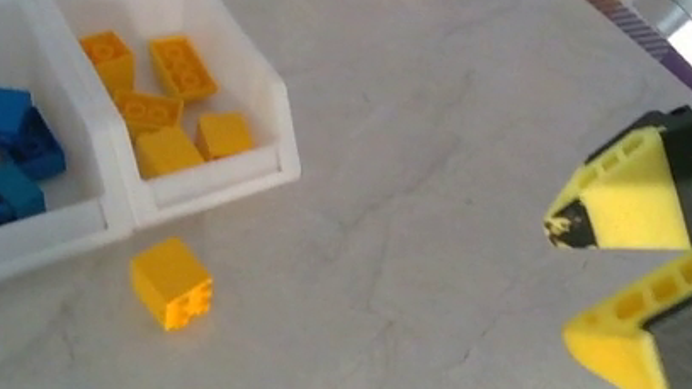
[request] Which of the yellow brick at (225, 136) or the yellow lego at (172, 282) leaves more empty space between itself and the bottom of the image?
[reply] the yellow brick
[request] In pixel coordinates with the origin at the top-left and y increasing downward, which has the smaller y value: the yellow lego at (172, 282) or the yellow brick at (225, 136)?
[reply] the yellow brick
